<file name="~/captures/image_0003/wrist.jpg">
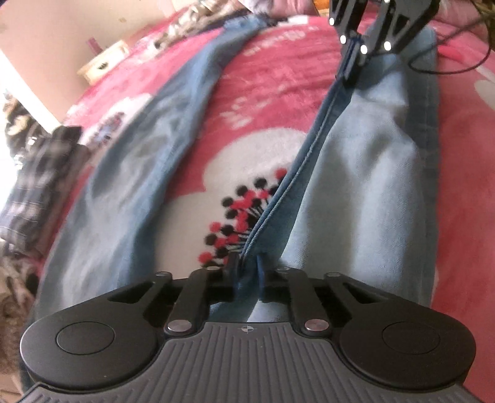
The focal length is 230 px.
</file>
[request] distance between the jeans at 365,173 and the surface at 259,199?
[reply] 9.0 cm.
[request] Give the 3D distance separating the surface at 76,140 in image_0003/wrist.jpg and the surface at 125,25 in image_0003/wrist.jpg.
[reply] 168.4 cm.
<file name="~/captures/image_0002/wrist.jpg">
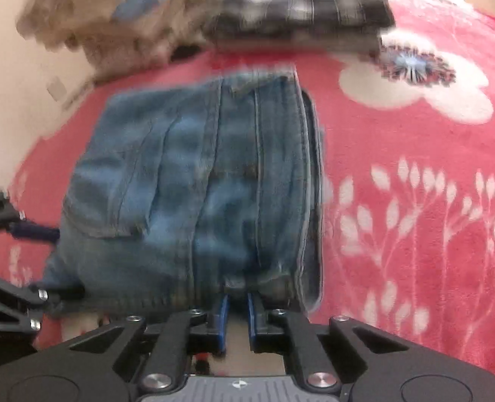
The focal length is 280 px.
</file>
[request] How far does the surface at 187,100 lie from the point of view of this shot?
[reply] 22.9 cm.
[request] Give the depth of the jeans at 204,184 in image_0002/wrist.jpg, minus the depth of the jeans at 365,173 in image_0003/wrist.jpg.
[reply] 3.2 cm.
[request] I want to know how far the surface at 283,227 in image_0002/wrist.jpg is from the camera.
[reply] 14.5 cm.
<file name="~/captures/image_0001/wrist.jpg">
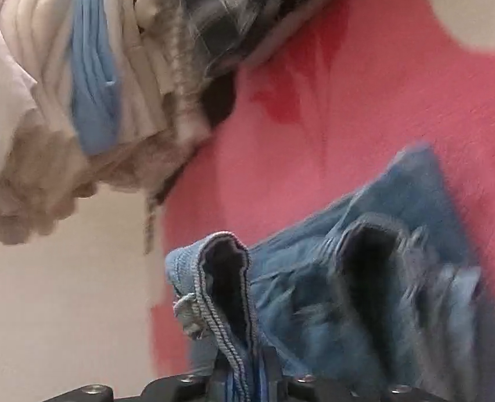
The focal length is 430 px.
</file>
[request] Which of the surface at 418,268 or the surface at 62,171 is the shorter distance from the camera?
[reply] The surface at 418,268.
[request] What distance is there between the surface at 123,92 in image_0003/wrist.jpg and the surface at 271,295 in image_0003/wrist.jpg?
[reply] 62.1 cm.
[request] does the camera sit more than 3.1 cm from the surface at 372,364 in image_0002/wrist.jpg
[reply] Yep.
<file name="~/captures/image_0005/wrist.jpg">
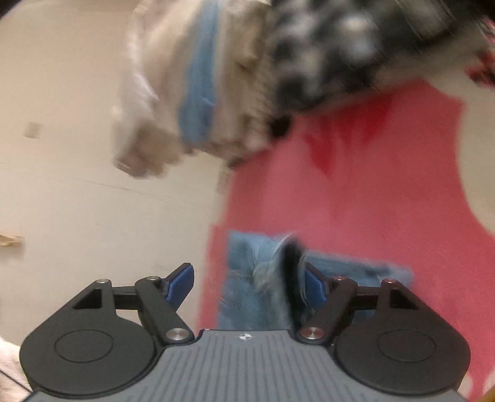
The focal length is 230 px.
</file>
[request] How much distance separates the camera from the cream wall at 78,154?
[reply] 90.9 cm.
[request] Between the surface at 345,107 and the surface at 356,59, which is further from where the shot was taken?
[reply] The surface at 345,107.
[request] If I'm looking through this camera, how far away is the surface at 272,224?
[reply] 28.5 cm.
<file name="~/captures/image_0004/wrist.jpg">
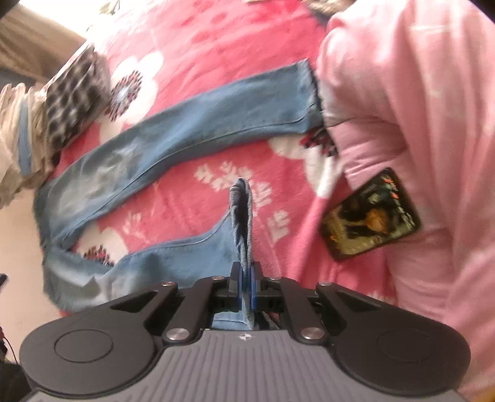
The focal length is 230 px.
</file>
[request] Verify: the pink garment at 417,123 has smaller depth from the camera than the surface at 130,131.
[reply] Yep.
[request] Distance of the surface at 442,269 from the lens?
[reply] 19.8 cm.
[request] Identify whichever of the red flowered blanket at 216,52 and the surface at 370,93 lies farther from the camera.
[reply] The red flowered blanket at 216,52.
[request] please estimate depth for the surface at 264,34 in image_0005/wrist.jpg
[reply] 26.0 cm.
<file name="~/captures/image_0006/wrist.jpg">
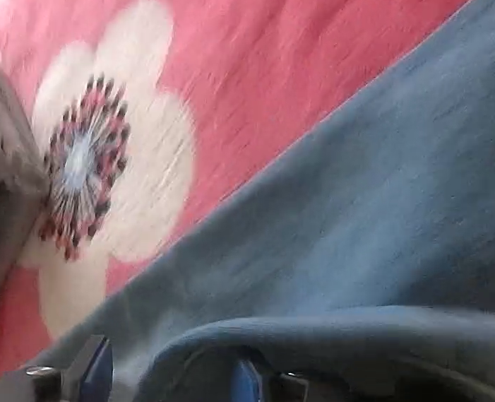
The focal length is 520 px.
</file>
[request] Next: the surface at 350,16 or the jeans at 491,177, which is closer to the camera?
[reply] The jeans at 491,177.
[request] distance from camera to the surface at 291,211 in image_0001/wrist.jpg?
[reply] 29.5 cm.
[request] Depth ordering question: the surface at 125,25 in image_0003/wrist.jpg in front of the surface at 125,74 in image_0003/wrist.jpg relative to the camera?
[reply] Nope.
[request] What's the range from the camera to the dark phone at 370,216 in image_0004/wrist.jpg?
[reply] 25.0 cm.
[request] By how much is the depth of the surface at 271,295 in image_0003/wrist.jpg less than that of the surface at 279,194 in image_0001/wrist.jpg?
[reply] 21.8 cm.
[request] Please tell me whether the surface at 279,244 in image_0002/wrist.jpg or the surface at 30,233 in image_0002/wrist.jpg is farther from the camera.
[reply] The surface at 30,233 in image_0002/wrist.jpg.
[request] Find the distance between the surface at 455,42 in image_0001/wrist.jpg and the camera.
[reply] 19.2 cm.
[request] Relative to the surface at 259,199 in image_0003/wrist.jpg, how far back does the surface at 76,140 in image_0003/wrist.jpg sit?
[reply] 12.8 cm.
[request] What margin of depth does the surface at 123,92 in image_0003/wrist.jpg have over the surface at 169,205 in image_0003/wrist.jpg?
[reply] 27.3 cm.
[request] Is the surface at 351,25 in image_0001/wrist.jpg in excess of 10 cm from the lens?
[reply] Yep.
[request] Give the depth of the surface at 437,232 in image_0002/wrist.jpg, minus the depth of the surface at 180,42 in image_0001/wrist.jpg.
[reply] -23.3 cm.
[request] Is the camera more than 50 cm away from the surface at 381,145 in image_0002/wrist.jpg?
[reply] Nope.
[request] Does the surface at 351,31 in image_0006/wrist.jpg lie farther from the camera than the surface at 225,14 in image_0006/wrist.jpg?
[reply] Nope.
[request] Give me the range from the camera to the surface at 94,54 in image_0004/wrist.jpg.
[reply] 41.8 cm.
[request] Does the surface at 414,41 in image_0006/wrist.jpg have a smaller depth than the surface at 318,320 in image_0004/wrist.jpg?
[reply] Nope.
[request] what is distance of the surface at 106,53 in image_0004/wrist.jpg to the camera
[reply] 49.3 cm.
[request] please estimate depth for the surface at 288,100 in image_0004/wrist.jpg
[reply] 34.5 cm.
